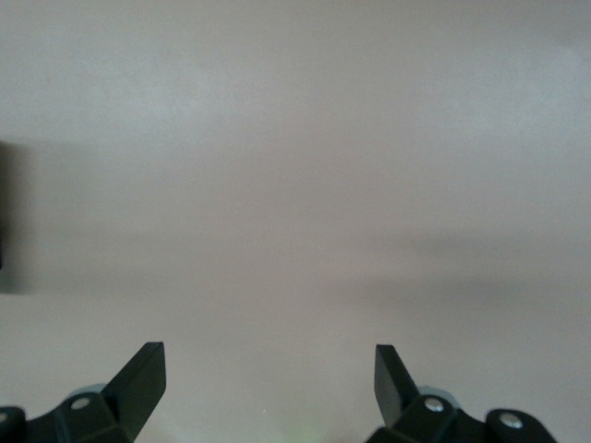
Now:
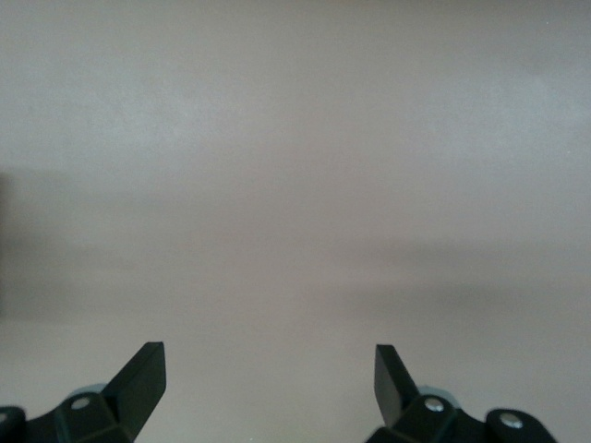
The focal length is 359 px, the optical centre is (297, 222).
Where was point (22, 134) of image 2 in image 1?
[40, 105]
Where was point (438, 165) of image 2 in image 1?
[459, 141]
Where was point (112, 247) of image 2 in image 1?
[128, 220]
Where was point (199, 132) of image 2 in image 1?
[216, 104]
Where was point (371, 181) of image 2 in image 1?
[390, 157]
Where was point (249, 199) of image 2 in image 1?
[266, 174]
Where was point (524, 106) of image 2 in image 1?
[552, 80]
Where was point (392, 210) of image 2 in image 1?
[411, 187]
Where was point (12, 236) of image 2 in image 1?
[31, 208]
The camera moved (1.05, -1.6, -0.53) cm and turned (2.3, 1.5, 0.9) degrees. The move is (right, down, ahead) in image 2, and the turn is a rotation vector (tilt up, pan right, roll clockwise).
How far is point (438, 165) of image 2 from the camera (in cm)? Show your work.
Same point in image 1: (459, 141)
Lens distortion: small
Without the rotation = (459, 141) rotated by (-2.3, -1.5, -0.9) degrees = (445, 154)
Parallax in y = 154 - 165 = -11 px
Pixels from centre = 154 - 222 = -68 px
Depth = (focal length * move down - pixels from centre * move ahead) / parallax = (359 * (-1.6) - (-68) * (-0.53)) / (-11) = (-574.4 - 36.04) / (-11) = -610.44 / (-11) = 55.5 cm
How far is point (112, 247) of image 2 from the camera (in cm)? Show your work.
Same point in image 1: (128, 220)
Lens distortion: small
Without the rotation = (128, 220) rotated by (-2.3, -1.5, -0.9) degrees = (116, 237)
Parallax in y = 237 - 247 = -10 px
Pixels from centre = 237 - 222 = 15 px
Depth = (focal length * move down - pixels from centre * move ahead) / parallax = (359 * (-1.6) - 15 * (-0.53)) / (-10) = (-574.4 - (-7.95)) / (-10) = -566.45 / (-10) = 56.6 cm
